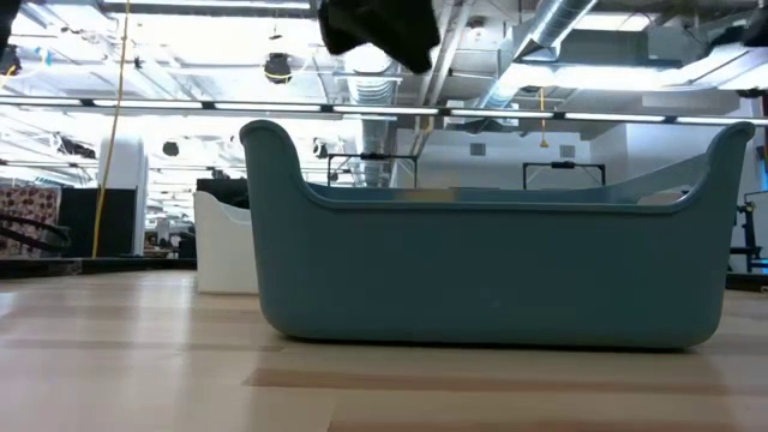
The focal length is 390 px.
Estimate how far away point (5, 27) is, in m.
0.365
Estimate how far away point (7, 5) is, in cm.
36.0
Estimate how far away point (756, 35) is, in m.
0.313
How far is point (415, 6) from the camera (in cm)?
20.3
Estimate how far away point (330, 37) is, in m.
0.287
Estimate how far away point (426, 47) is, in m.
0.206
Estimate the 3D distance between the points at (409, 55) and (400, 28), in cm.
2.4
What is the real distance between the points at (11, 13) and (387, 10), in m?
0.393
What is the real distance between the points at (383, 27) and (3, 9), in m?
0.378
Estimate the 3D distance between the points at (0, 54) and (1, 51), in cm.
0.4
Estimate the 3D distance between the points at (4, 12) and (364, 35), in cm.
36.6
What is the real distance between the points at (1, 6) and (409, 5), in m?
0.403
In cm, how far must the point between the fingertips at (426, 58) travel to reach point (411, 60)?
1.3
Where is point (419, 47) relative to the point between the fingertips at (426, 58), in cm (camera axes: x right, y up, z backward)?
-0.5, 0.1, 1.3
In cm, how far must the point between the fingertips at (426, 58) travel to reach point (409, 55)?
1.4
